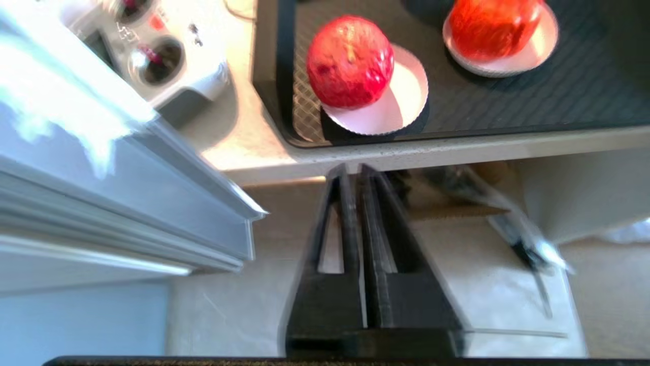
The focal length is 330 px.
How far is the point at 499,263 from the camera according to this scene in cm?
104.1

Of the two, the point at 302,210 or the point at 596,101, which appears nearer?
the point at 596,101

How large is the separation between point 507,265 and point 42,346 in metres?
1.228

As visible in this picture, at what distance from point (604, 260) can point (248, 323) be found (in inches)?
46.42

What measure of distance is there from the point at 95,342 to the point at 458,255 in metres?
1.048

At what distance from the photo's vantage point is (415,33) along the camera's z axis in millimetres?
337

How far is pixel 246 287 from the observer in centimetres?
117.8

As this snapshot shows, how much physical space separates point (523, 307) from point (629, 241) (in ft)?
1.345

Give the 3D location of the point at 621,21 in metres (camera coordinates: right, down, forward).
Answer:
(0.287, -0.158, 0.314)

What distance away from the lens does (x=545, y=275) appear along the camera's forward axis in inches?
40.00

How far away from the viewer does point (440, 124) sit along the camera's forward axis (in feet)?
0.980

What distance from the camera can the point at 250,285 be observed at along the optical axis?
1179mm

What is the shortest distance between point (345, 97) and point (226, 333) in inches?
43.42

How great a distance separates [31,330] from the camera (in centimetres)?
66.1

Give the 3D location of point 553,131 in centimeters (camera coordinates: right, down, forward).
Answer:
(20.8, -4.8, 29.6)

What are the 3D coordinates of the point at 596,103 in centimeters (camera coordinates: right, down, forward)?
(24.5, -7.3, 29.2)

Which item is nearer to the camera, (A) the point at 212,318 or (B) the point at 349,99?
(B) the point at 349,99

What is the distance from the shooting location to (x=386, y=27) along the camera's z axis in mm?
345

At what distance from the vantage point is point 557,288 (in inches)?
39.43

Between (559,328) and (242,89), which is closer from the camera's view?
(242,89)

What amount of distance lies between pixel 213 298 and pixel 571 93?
1.187 m
